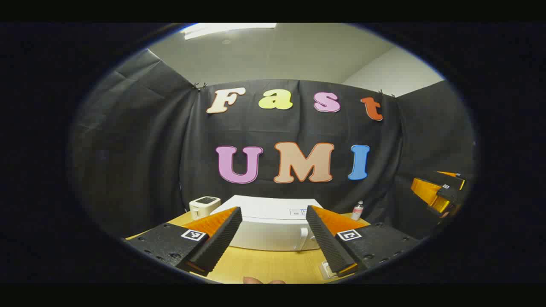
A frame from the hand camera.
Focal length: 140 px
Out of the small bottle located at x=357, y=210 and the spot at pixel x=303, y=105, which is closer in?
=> the small bottle located at x=357, y=210
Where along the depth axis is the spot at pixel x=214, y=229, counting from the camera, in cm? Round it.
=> 8 cm
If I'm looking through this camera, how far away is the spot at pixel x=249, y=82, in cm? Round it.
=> 71 cm
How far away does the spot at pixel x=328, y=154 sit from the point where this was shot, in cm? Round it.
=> 66 cm
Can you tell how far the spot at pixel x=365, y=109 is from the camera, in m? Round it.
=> 0.66 m
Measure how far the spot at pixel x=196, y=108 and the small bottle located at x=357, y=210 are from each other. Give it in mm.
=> 1135 mm
